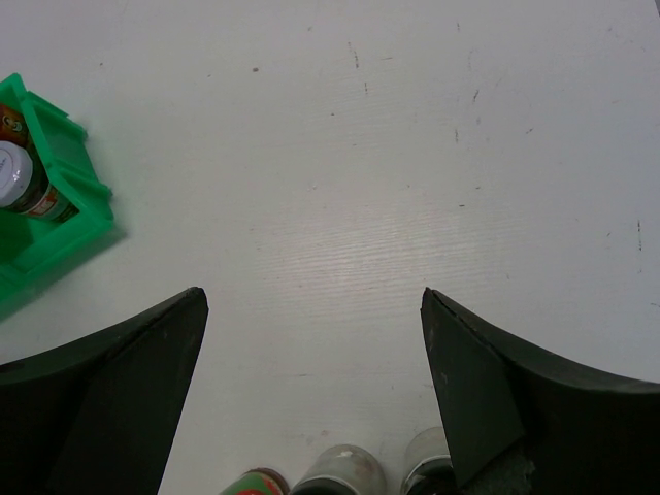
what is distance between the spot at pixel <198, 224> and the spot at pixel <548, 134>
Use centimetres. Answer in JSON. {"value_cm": 34.7}
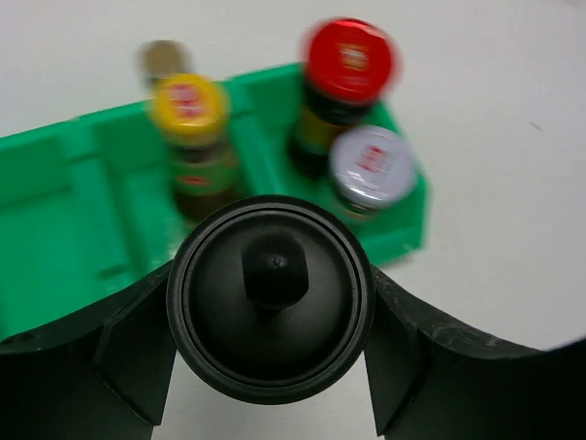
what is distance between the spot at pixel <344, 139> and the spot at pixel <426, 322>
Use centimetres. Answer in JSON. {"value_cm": 21.3}
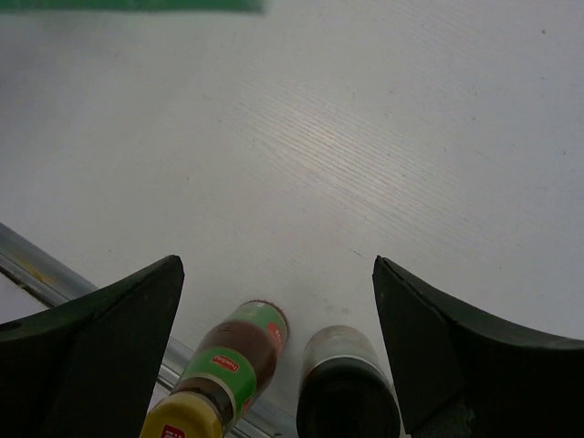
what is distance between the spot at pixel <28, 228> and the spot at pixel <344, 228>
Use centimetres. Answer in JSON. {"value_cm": 30.9}
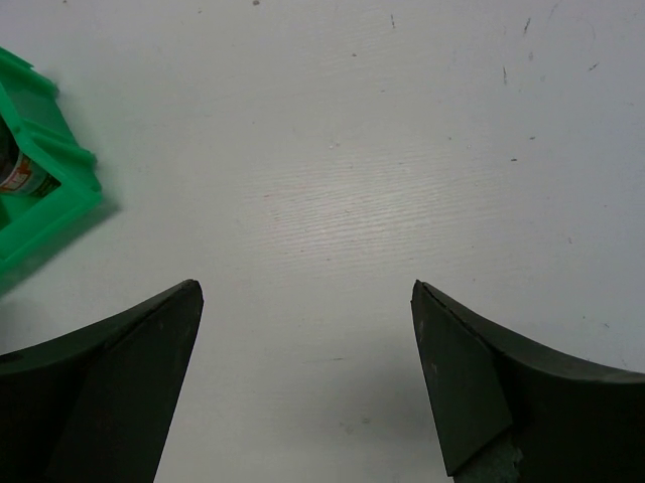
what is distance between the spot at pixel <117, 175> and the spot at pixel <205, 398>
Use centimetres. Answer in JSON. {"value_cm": 22.2}
